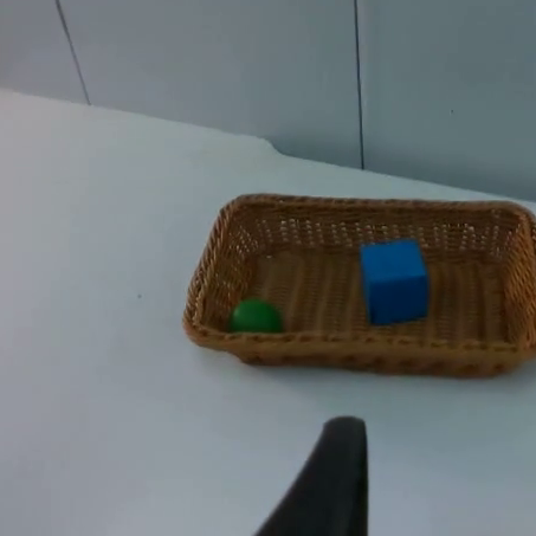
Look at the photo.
A point further along the ray from the green ball past the blue cube at <394, 276> lies on which side of the blue cube at <394, 276>, left or right? Right.
To grab the green ball from the side while staying clear of the blue cube at <394, 276>, approach from its left or right side, camera's view? Left.
